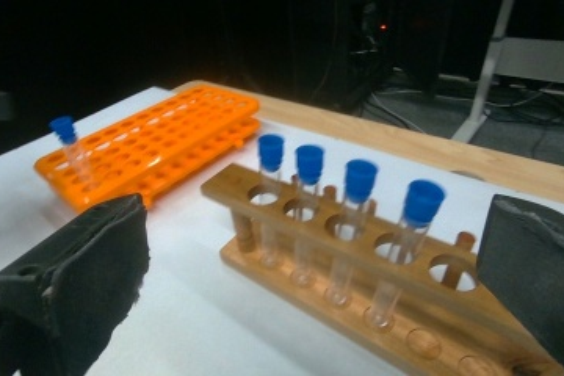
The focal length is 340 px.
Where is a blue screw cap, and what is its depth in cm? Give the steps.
Position in the image: (425, 195)
Edge pixels: (417, 227), (429, 181)
Apparent size = sqrt((429 - 417)**2 + (227 - 181)**2) = 48 px
Physical size ~ 2.2 cm
Distance from the camera = focal length * physical size / apparent size = 340 * 2.2 / 48 = 15.6 cm
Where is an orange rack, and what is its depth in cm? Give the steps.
Position in the image: (149, 151)
Edge pixels: (64, 197), (257, 107)
Apparent size = sqrt((257 - 64)**2 + (197 - 107)**2) = 213 px
Physical size ~ 23.3 cm
Distance from the camera = focal length * physical size / apparent size = 340 * 23.3 / 213 = 37.2 cm
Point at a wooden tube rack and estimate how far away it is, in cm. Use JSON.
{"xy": [456, 334], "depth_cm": 21.0}
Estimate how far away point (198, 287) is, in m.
0.276
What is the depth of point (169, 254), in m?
0.307
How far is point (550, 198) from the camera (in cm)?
33.7
